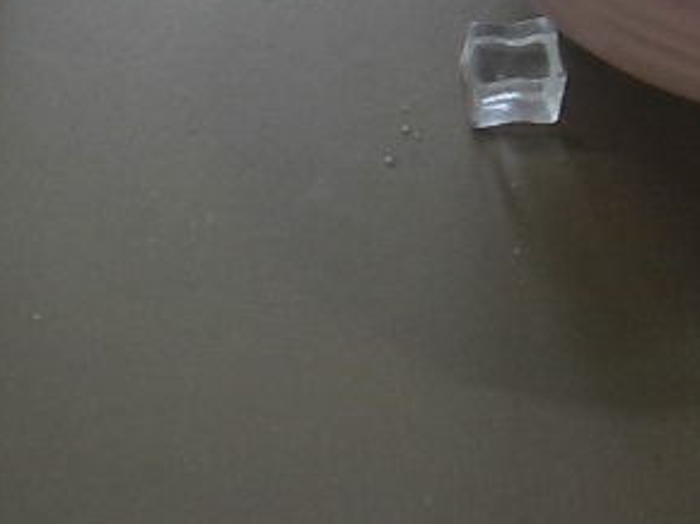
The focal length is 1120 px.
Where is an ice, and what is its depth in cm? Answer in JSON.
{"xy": [510, 63], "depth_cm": 30.9}
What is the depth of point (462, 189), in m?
0.290
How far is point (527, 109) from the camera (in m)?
0.301
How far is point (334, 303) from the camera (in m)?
0.274
